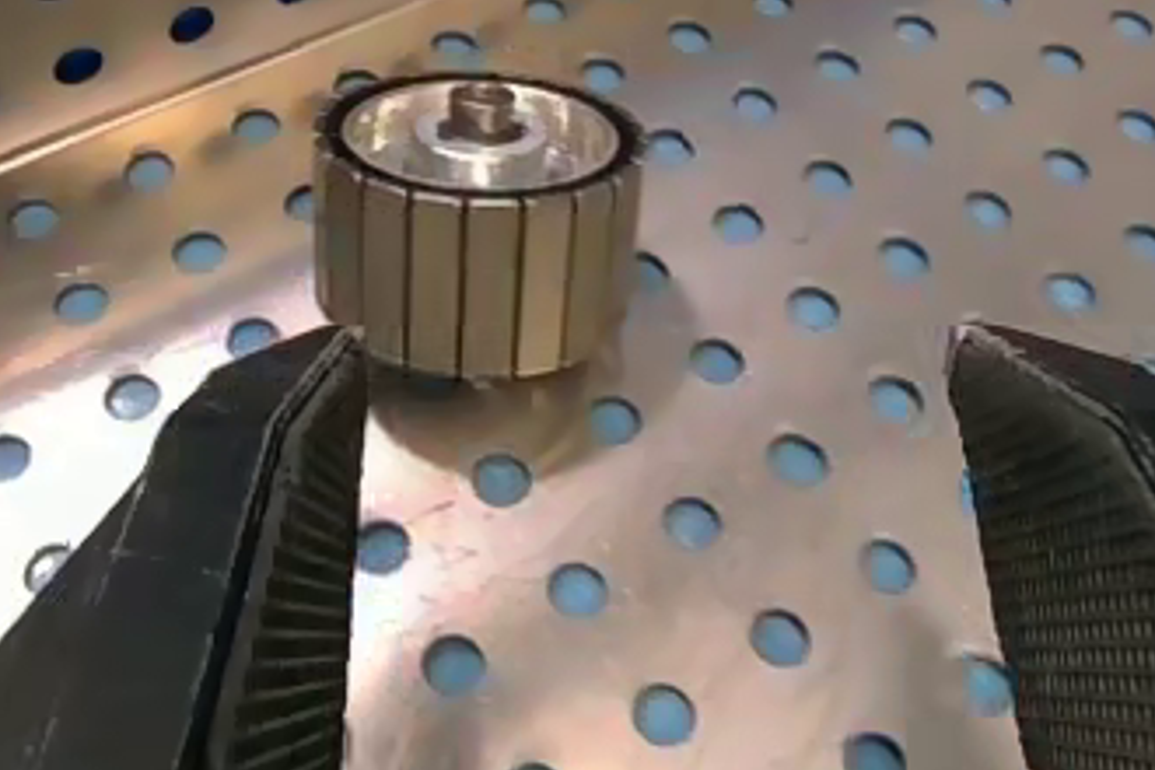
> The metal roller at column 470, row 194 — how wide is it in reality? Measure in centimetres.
3.3cm
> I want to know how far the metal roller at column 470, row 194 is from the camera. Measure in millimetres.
Roughly 132mm.
